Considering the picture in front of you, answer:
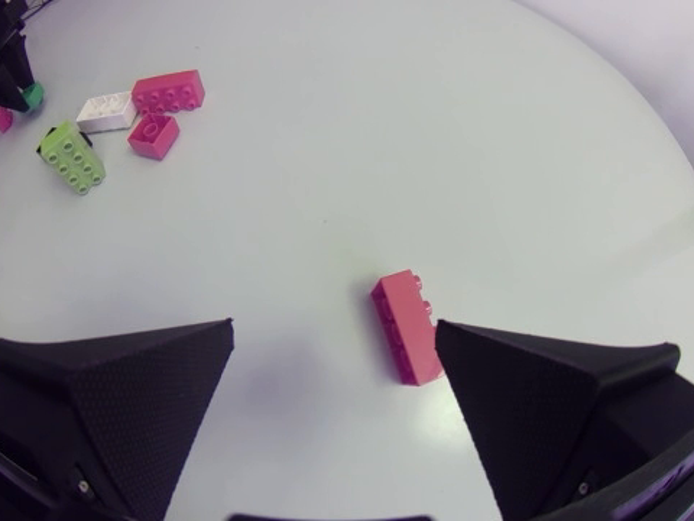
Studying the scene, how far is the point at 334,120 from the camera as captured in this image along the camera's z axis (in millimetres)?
254

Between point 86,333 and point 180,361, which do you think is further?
point 86,333

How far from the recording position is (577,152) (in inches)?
10.93

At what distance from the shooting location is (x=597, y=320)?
0.216 m

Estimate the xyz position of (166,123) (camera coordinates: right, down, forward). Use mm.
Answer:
(-147, -110, 223)

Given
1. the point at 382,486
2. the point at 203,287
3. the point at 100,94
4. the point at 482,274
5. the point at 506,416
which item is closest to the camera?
the point at 506,416

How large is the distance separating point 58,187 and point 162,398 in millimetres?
284

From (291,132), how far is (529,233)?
0.209 meters

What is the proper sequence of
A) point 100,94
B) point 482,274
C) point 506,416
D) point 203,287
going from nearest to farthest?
point 506,416 → point 203,287 → point 482,274 → point 100,94

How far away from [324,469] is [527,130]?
0.337 meters

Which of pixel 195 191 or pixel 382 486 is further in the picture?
pixel 195 191

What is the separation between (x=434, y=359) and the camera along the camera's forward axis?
6.59 inches

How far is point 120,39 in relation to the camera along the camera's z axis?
0.961ft

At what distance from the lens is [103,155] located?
0.227 meters

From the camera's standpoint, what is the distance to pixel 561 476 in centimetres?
4.5

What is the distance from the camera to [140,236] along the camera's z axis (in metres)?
0.207

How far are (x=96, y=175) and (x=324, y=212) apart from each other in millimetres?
195

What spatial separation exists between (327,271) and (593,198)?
0.894ft

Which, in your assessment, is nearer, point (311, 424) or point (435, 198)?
point (311, 424)

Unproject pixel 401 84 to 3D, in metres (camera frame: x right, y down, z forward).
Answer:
(0.053, -0.166, 0.278)

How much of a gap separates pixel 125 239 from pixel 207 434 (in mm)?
150

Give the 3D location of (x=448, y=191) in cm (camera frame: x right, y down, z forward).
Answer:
(7.8, -5.2, 24.0)

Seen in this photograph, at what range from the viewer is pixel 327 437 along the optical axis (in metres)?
0.176
